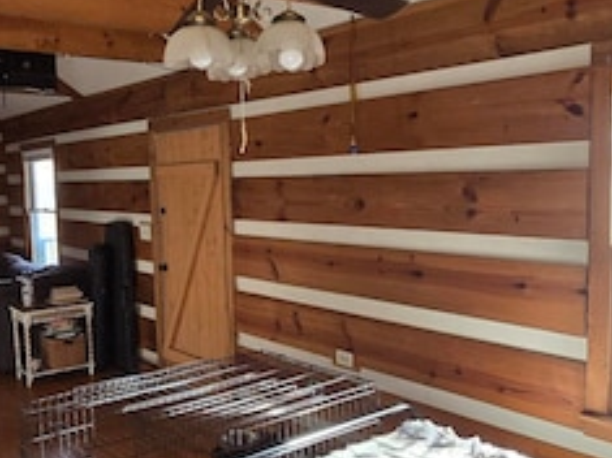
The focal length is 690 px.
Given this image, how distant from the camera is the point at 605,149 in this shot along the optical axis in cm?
272

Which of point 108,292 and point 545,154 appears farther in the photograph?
point 108,292

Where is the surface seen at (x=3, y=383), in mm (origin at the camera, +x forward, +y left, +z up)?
(5311, 2423, -1239)

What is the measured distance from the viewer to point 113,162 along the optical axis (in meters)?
5.90

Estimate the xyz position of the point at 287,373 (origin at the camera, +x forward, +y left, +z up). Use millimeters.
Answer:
(3826, 114, -804)

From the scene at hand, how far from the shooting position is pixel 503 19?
303 cm

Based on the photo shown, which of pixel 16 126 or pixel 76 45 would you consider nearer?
pixel 76 45

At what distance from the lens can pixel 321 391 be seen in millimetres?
3561

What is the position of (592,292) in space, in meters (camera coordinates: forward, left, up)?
(2.79, -1.10, -0.25)

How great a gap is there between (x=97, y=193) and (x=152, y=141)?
4.05 ft

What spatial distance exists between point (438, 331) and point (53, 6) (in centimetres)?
246

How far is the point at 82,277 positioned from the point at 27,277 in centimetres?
51

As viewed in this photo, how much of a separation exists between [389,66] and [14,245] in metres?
5.97

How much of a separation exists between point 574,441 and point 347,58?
2145 mm

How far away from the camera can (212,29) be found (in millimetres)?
1776

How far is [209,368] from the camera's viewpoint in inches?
157

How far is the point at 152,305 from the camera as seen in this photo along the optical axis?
5471 mm

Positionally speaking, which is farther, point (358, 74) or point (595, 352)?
point (358, 74)

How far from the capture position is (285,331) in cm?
427

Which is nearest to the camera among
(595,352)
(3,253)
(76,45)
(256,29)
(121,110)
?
(256,29)

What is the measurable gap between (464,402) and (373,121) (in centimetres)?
147

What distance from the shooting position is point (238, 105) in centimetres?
446

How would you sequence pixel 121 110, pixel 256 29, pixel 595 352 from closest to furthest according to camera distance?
pixel 256 29
pixel 595 352
pixel 121 110
